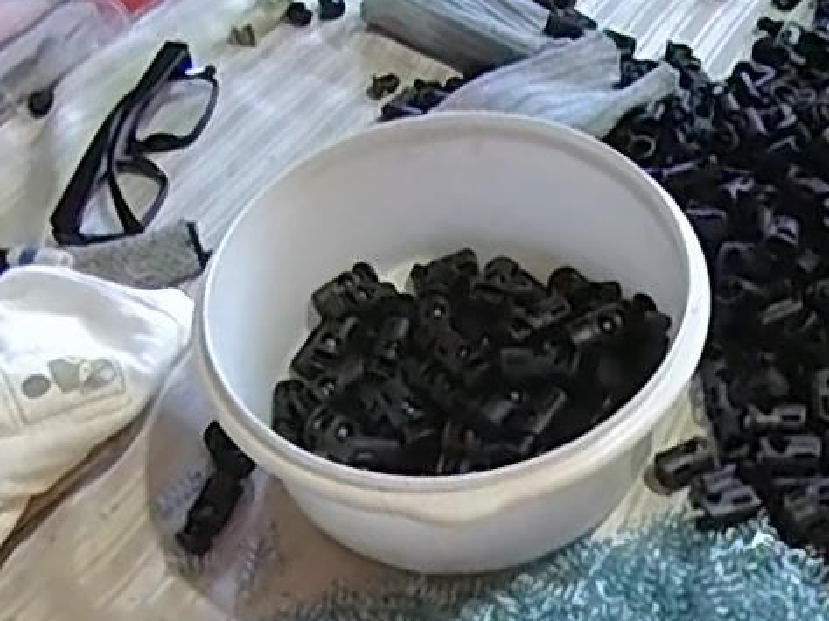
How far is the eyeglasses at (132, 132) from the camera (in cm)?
48.3
